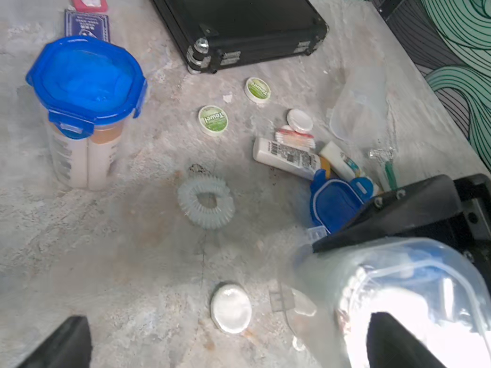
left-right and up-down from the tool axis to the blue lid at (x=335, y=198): Right: 15.1 centimeters and down: 17.4 centimeters.
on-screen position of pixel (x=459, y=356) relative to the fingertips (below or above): Below.
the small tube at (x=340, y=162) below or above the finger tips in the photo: Above.
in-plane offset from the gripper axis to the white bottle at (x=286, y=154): Right: 8.5 centimeters and down: 13.0 centimeters.
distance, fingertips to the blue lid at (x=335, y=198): 37.9 centimeters.
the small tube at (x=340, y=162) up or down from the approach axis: Down.
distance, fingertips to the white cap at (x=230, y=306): 27.7 centimeters.
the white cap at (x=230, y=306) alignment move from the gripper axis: Right: 0.4 centimeters and down: 21.7 centimeters.
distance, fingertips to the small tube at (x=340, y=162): 43.0 centimeters.
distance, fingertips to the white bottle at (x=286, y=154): 37.0 centimeters.
